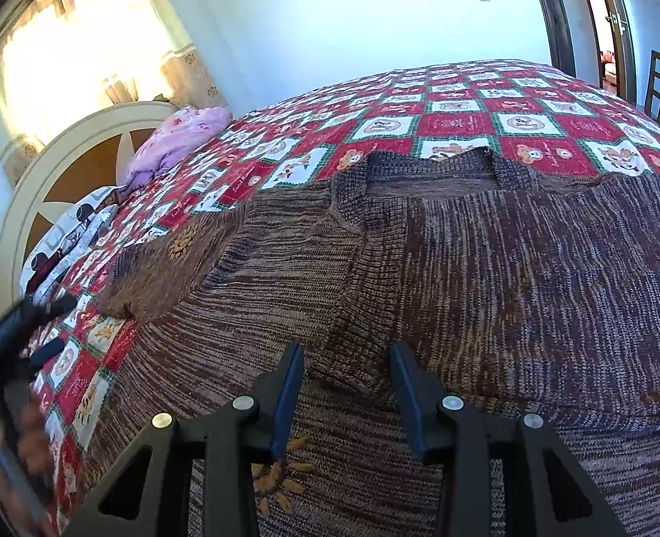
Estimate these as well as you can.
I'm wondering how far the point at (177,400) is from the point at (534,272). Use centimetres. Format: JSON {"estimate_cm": 21.9}
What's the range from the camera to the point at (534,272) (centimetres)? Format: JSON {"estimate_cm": 11.7}
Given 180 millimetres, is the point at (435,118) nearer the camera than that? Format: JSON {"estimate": false}
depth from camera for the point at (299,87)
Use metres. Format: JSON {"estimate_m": 1.947}
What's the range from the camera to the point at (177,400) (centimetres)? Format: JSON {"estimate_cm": 14.1}
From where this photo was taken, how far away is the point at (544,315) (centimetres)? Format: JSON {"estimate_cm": 9.8}
